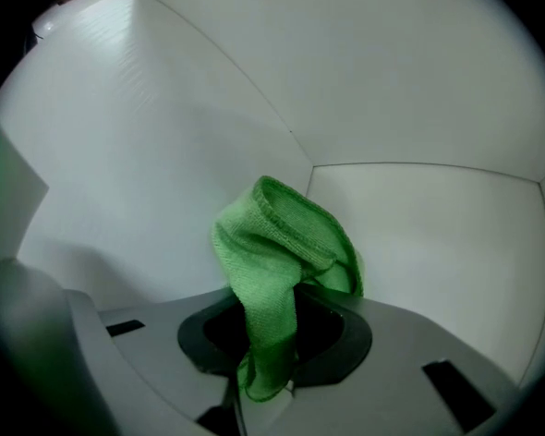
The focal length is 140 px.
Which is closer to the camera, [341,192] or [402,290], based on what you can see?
[402,290]

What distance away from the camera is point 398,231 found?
0.09 m

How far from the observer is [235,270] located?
0.08 m

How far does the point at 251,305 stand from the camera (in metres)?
0.08

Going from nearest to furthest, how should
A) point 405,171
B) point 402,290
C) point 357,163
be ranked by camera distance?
1. point 402,290
2. point 405,171
3. point 357,163

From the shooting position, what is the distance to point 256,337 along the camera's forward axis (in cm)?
7.7

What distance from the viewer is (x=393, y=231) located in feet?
0.30

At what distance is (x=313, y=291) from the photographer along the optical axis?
0.08 meters

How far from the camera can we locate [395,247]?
0.09 meters

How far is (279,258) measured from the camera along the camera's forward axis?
93 millimetres

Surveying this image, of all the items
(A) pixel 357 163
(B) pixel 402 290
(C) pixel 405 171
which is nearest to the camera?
(B) pixel 402 290

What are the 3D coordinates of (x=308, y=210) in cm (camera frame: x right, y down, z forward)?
(2.6, -0.6, 9.8)

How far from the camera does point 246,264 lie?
0.09 meters

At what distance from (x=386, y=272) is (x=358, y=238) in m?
0.04

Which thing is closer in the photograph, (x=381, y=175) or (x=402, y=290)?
(x=402, y=290)

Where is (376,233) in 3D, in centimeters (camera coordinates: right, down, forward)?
(8.7, 1.3, 10.0)

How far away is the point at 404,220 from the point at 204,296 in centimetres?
15.7

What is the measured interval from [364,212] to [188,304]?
0.15m

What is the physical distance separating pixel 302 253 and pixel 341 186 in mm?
88

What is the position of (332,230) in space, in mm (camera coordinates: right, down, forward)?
(45, 9, 99)

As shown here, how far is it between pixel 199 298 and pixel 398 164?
194 mm

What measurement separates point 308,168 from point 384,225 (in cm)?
10.2

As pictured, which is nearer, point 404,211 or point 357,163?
point 404,211
